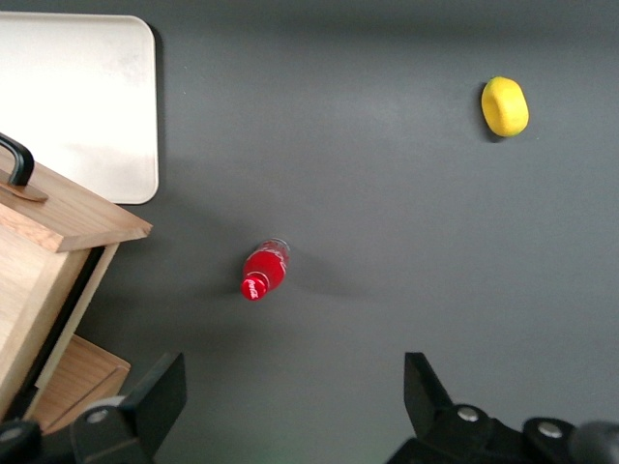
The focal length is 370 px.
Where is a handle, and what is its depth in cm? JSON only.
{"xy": [24, 161], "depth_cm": 30.6}
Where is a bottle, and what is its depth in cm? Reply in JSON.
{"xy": [265, 265], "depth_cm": 44.5}
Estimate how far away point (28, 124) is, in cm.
56.2
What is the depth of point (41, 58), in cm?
54.9
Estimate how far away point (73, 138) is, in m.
0.565
